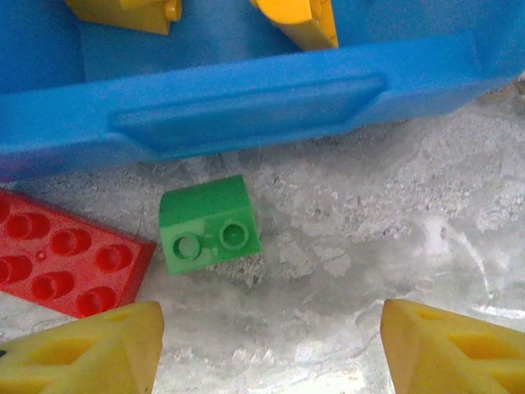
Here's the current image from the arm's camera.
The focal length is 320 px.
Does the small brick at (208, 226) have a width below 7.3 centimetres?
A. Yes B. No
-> A.
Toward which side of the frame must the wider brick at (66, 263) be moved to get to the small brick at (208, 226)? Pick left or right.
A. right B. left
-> A.
